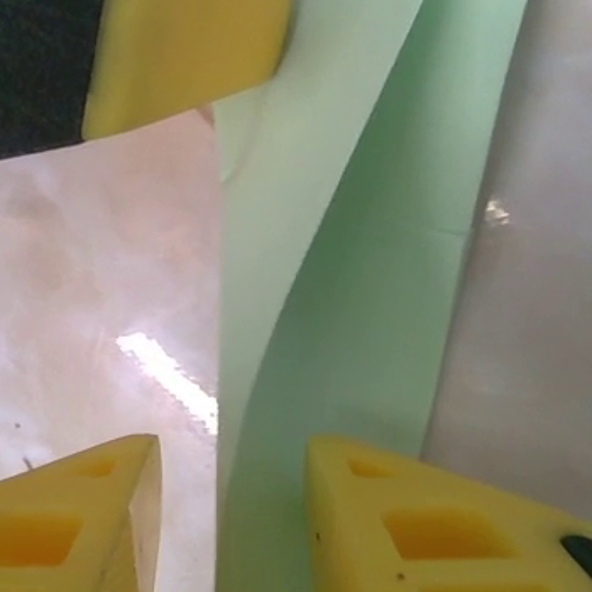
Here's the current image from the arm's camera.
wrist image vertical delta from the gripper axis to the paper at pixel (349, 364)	Up by 0.6 cm.
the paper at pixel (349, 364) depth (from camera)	10.4 cm.
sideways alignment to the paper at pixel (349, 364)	Right by 1.8 cm.
